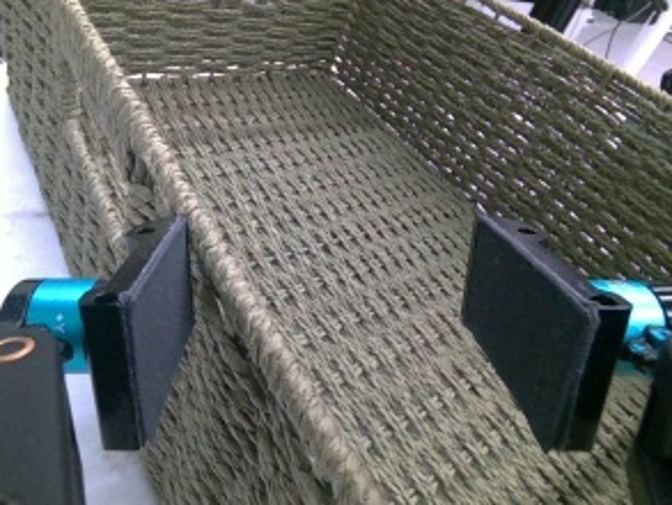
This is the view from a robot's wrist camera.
pixel x=549, y=421 camera distance (centimetres)	8.2
pixel x=634, y=212 or pixel x=246, y=400 in front	pixel x=246, y=400
distance camera to pixel x=379, y=290 (centimetres)	27.1
farther item, pixel x=358, y=402 vs pixel x=579, y=418	pixel x=358, y=402
pixel x=439, y=17 observed depth (centimetres)	35.2
